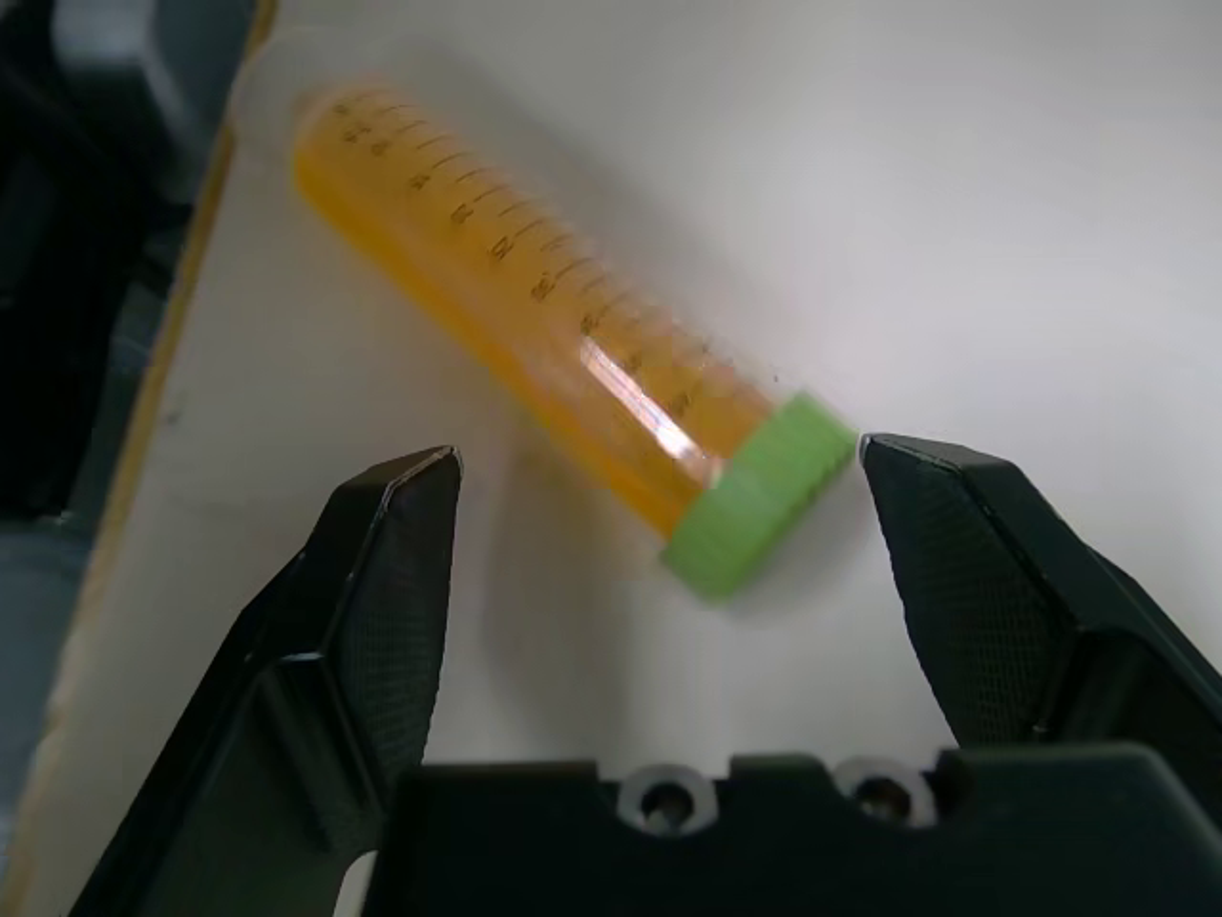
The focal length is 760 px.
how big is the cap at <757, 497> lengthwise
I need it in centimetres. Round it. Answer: 3 cm
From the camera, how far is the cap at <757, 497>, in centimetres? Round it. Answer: 10 cm
